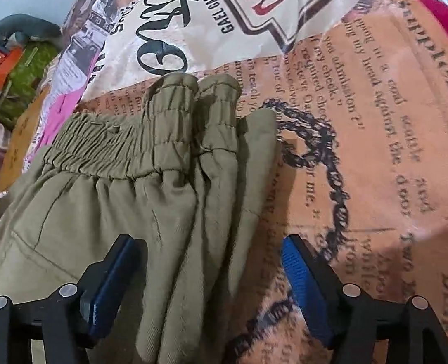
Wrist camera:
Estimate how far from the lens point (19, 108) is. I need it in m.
Close to 1.248 m.
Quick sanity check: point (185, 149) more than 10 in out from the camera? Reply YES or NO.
NO
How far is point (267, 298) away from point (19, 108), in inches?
~73.7 in
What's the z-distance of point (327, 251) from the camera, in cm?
11.2 cm from the camera.
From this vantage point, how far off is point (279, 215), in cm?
Estimated at 12.9 cm.
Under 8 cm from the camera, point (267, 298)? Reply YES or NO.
NO
